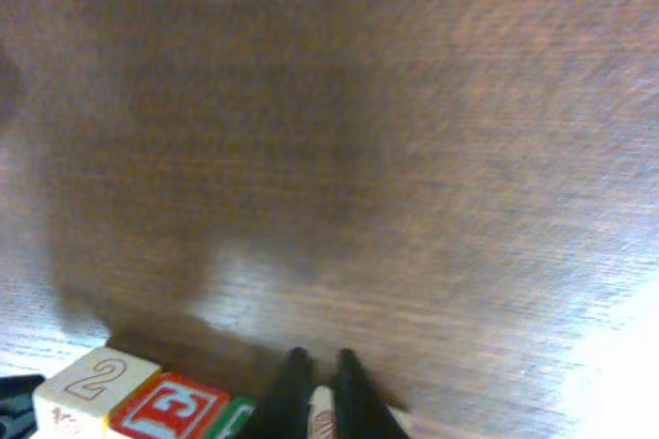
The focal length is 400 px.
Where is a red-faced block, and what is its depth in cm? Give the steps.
Pixel: (166, 418)
Edge pixels: (120, 408), (220, 408)
Size in the image = 220 − 120 = 100 px
Real size ≈ 3.3 cm
Depth = focal length × real size ÷ size in the image = 400 × 3.3 ÷ 100 = 13.2 cm
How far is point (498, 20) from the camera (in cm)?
8.8
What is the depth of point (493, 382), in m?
0.11
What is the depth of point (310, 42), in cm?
10.3
